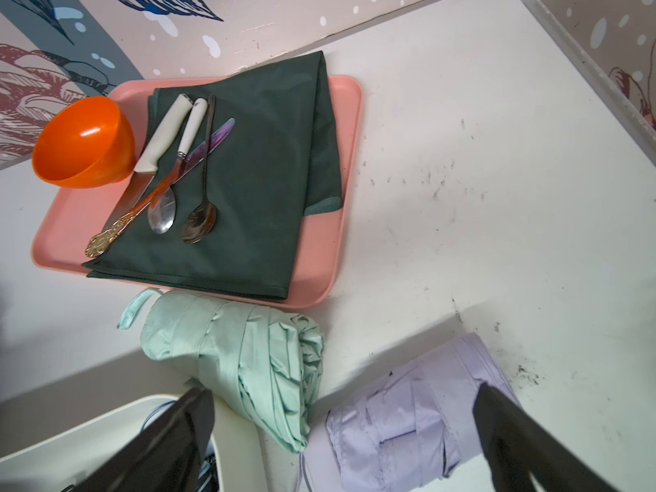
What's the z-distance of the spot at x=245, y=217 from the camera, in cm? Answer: 30.5 cm.
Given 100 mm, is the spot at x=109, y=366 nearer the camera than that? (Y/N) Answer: N.
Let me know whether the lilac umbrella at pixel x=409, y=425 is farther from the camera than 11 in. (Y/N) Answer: N.
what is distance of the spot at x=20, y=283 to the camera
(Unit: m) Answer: 0.355 m.
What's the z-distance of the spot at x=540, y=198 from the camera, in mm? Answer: 257 mm.
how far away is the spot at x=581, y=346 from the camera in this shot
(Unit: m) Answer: 0.213 m.
